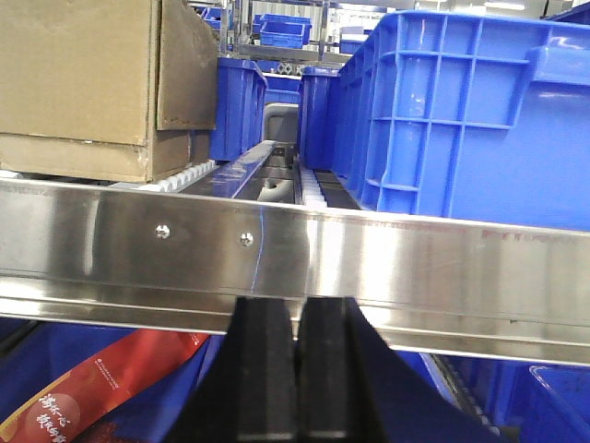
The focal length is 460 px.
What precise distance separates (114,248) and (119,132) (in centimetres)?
17.0

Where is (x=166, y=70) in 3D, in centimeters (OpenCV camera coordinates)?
(-12.7, -13.5, 45.4)

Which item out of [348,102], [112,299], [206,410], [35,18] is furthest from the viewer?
[348,102]

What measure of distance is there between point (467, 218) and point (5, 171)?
43.9cm

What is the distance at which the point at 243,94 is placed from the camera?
0.762 meters

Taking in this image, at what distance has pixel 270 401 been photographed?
77mm

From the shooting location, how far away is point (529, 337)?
320mm

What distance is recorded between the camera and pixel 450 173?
361 mm

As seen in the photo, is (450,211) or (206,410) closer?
(206,410)

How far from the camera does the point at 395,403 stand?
2.82 inches

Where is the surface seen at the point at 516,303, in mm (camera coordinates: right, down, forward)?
(152, 66, 313)

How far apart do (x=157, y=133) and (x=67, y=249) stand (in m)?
0.185

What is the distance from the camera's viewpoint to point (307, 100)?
0.846m

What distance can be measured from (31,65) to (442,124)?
1.227 ft

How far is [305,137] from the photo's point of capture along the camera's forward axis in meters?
0.862

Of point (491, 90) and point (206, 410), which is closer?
point (206, 410)

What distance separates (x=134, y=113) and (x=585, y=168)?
1.287 feet

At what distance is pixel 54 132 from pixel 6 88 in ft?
0.193

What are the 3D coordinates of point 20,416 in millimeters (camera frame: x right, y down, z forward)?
(-433, 333, 722)

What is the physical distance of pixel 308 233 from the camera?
1.005 ft

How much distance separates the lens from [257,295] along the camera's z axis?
31.1 centimetres

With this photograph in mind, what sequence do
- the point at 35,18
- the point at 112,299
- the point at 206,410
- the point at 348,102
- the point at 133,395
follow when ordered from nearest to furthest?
the point at 206,410, the point at 112,299, the point at 35,18, the point at 348,102, the point at 133,395

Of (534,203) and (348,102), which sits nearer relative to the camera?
(534,203)
